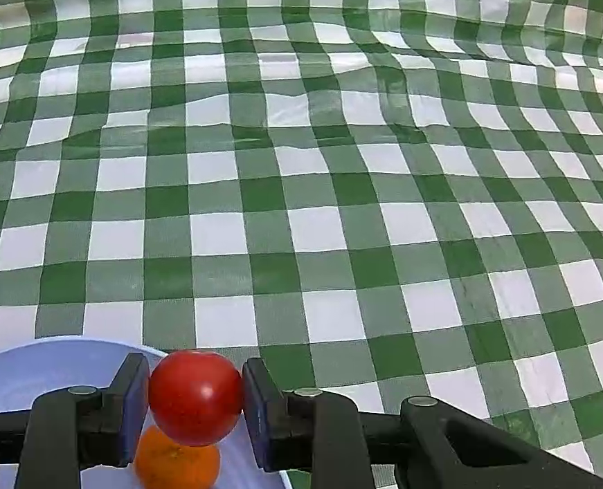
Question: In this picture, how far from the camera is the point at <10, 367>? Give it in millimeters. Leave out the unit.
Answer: 220

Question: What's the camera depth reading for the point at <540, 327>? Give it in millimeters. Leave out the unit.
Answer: 299

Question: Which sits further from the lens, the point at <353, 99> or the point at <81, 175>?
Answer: point at <353, 99>

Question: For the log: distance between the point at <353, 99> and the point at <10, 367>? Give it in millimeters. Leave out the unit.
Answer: 315

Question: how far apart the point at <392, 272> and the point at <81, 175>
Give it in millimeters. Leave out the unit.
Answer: 214

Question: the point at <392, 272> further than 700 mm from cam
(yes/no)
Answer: no

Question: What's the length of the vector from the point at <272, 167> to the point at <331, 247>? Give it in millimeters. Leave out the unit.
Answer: 74

